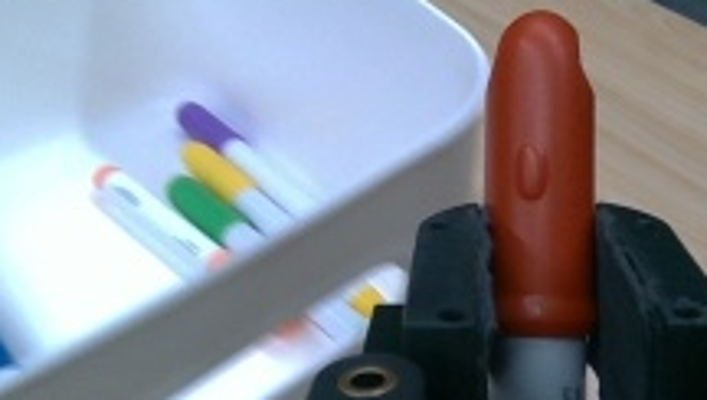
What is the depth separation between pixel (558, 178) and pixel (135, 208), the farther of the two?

~24.8 centimeters

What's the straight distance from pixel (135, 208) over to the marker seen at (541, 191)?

~27.6 centimeters

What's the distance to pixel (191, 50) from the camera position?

~38.4 centimeters

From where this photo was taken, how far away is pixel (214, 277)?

~14.9 centimeters

